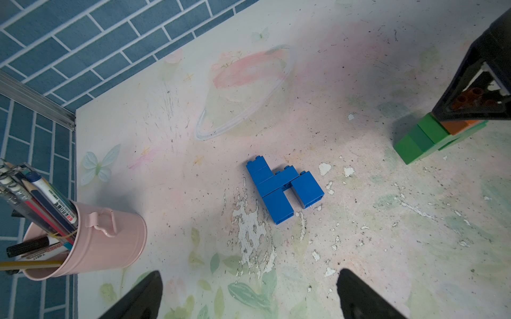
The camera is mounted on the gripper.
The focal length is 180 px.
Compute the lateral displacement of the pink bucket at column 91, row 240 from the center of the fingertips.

Left 21.0 cm

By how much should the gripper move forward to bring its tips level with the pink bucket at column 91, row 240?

Approximately 11.1 cm

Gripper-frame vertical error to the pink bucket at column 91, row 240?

Down 9.6 cm

